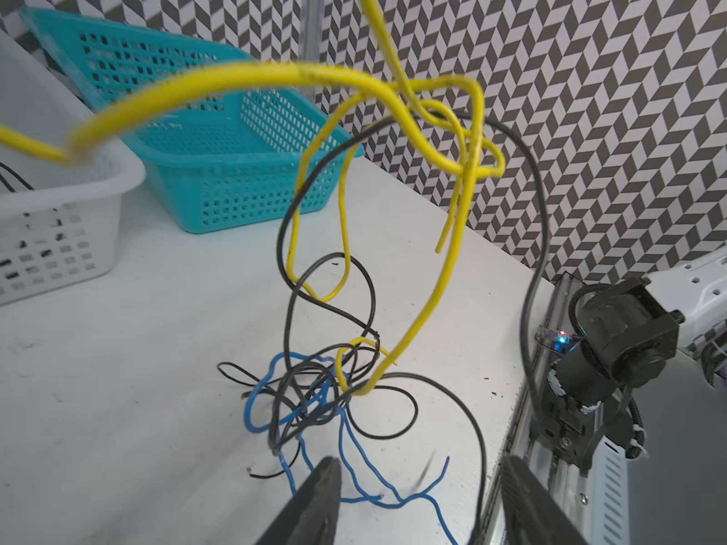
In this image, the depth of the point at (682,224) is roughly 408 mm.
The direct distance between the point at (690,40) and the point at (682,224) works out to 232 mm.
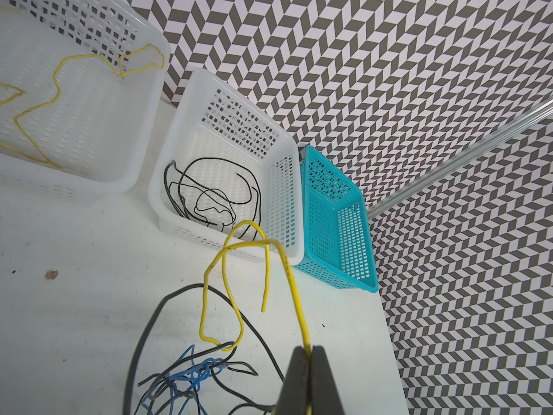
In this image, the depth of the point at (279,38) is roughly 494 mm.
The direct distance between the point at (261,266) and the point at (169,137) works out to 289 mm.
